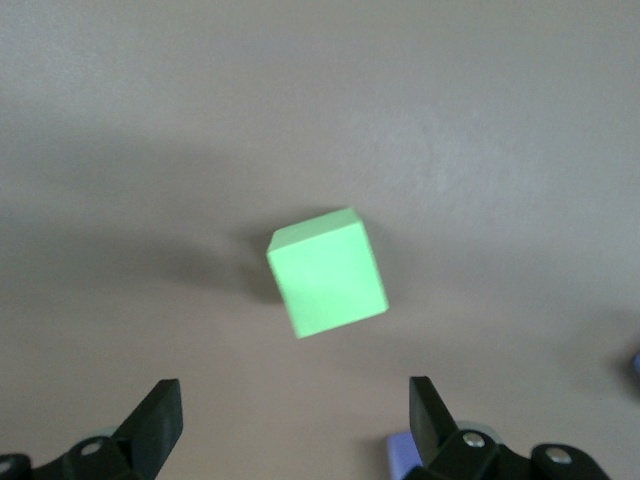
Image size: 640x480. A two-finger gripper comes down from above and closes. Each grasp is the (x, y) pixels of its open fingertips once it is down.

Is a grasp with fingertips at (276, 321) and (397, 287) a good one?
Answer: Yes

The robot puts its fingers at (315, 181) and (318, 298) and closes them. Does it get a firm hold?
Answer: No

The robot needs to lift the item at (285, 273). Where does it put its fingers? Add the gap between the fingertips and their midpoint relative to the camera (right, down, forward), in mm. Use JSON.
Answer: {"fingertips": [[267, 286], [382, 249]], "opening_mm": 80, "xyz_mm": [2, 18, 259]}

